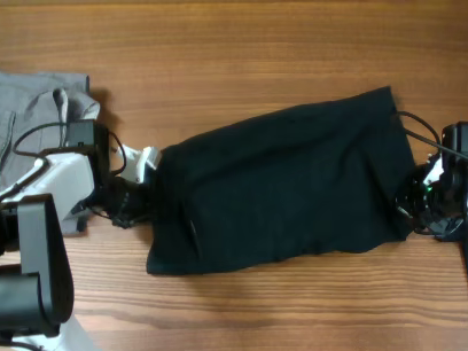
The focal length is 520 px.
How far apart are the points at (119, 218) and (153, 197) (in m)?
0.08
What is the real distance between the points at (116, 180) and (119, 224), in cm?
9.0
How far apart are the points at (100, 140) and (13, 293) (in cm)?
36.3
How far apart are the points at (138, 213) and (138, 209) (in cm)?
0.9
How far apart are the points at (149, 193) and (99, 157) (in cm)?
13.5
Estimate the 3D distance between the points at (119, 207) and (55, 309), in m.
0.34
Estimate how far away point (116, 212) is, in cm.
81.2
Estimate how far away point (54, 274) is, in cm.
48.8
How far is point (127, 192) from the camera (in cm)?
80.8
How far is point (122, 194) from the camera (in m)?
0.80
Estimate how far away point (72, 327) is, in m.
0.58
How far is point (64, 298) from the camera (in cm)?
50.8
